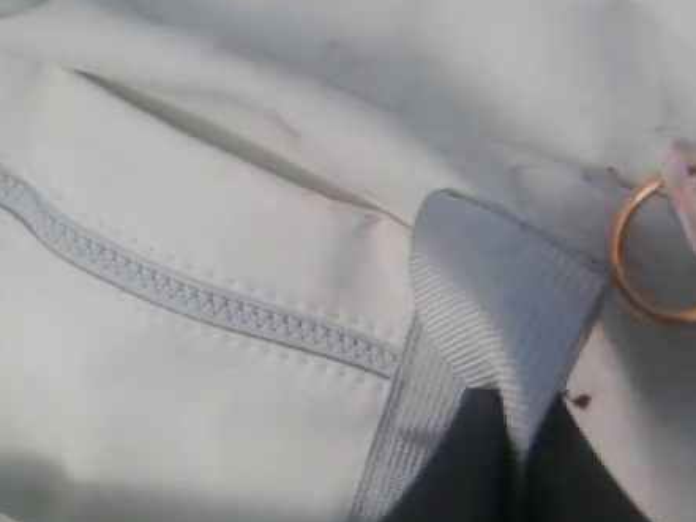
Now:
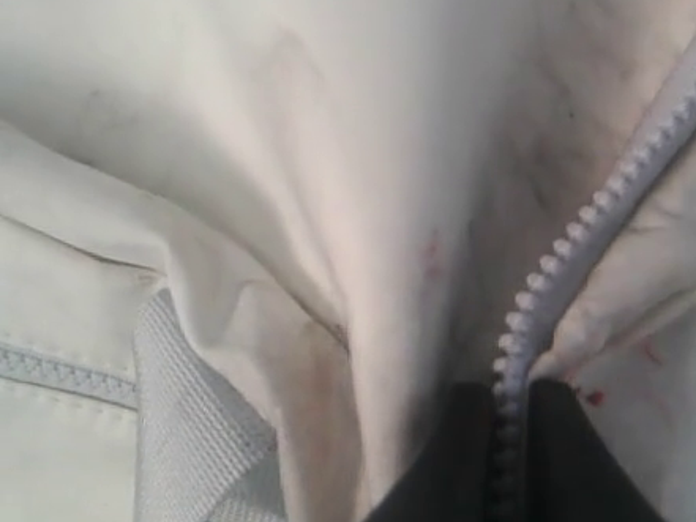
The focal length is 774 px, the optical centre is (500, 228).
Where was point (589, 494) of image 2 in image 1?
on the gripper
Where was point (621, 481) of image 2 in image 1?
on the gripper
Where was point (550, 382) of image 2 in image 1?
moved
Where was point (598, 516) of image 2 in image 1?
on the gripper
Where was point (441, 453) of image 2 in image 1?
on the gripper
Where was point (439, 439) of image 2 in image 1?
on the gripper
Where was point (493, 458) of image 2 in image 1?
on the gripper
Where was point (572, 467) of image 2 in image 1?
on the gripper
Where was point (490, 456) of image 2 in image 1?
on the gripper
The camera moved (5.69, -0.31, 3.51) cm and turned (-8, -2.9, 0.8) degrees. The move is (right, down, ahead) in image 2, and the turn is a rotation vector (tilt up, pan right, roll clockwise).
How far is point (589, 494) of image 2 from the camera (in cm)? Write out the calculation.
In image 1: it moves with the camera, so can't triangulate
Depth by eye ≈ 8.5 cm
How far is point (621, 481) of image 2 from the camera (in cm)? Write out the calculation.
In image 1: it moves with the camera, so can't triangulate
Depth by eye ≈ 8.8 cm
